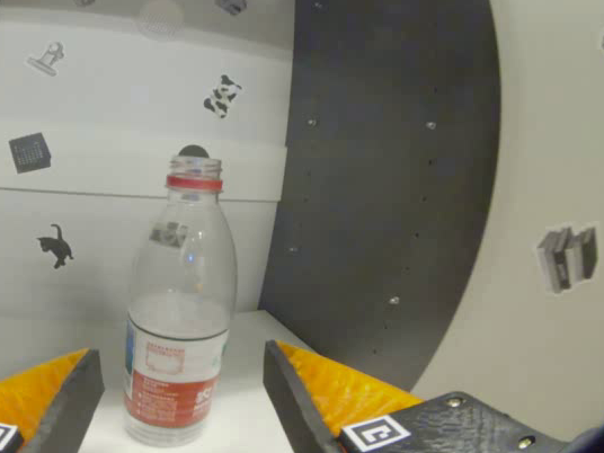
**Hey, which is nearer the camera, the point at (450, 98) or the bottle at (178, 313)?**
the bottle at (178, 313)

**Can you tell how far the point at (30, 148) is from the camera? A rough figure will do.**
28 cm

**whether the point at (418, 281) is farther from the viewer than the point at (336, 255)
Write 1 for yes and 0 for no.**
0

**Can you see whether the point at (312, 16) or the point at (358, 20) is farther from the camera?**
the point at (312, 16)

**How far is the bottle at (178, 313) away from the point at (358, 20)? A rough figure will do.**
36 cm

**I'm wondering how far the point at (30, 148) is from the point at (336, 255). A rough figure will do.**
35 cm

